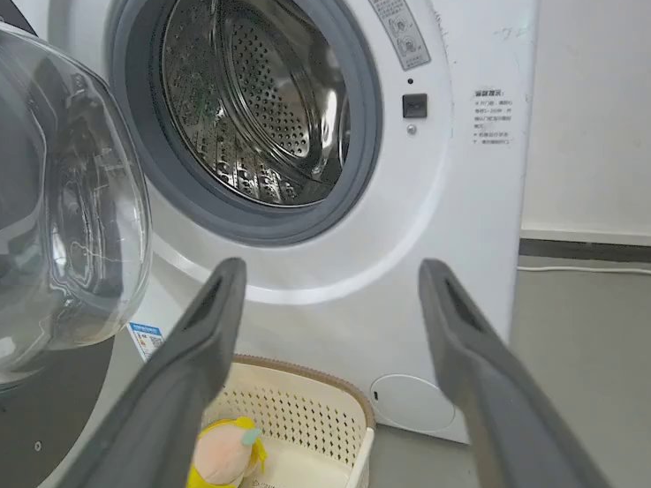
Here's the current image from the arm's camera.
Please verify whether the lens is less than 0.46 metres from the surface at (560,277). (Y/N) N
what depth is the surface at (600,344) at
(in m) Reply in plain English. As far as I can tell, the surface at (600,344) is 0.738 metres from the camera.
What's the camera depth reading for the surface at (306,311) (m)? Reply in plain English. The distance from the camera to the surface at (306,311) is 0.557 metres.
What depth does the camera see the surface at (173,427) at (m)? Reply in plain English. From the lens, the surface at (173,427) is about 0.071 metres away.
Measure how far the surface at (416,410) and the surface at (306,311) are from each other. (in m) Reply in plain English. As the crow flies, the surface at (416,410) to the surface at (306,311) is 0.202 metres.
